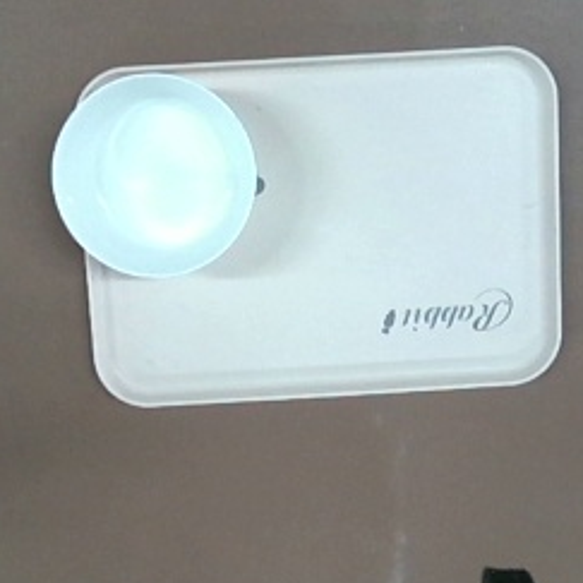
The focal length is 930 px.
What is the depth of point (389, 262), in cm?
60.4
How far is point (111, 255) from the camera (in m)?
0.553
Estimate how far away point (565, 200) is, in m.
0.603
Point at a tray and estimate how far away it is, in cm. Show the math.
Pixel: (404, 231)
Edges: (314, 59), (333, 395)
Apparent size = sqrt((333 - 314)^2 + (395 - 59)^2) = 337 px
Real size ≈ 21.8 cm
Distance from the camera = focal length * real size / apparent size = 930 * 21.8 / 337 = 60.2 cm
